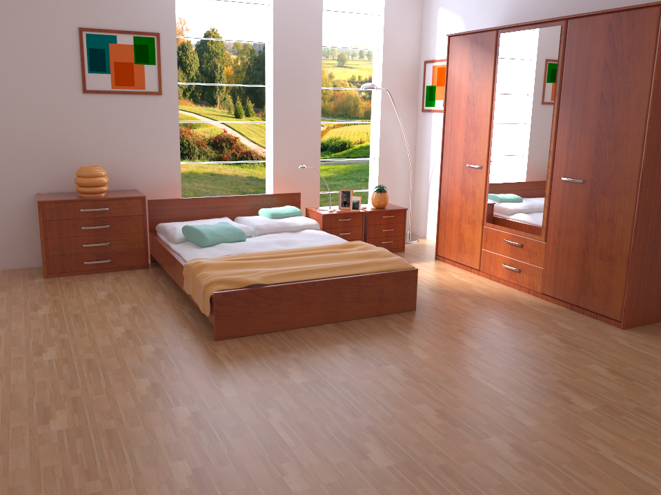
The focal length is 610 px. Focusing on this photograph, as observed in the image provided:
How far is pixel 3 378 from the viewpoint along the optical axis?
3.06m

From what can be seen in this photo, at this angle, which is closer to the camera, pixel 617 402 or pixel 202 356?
pixel 617 402

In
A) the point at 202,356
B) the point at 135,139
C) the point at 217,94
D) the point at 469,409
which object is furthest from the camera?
the point at 217,94

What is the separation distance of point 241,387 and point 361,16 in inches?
241

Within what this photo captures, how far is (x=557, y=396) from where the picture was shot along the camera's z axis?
3.01 m

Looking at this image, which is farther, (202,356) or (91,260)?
(91,260)

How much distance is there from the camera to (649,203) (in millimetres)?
3807

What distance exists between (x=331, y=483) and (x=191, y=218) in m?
3.54

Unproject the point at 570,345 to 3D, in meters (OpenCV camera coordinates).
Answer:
(1.43, 0.58, 3.66)

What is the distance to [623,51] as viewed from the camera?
3.77 m

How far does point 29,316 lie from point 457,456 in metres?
2.90

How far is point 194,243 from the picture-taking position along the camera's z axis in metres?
4.67

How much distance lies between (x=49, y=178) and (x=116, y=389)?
275cm

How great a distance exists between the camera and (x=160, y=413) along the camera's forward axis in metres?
2.75

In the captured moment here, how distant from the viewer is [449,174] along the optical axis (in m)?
5.40

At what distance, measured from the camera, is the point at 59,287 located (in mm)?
4593

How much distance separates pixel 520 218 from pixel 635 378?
1.71 metres

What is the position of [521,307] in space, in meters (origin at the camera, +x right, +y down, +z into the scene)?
(1.35, 0.42, 4.36)

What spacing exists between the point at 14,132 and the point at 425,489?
428cm

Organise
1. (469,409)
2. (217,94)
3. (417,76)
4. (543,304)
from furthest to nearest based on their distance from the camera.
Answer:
(217,94) > (417,76) > (543,304) > (469,409)

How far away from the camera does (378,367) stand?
130 inches

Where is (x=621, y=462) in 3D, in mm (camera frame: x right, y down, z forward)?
(1158, 856, 2459)

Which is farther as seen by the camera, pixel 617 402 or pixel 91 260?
pixel 91 260
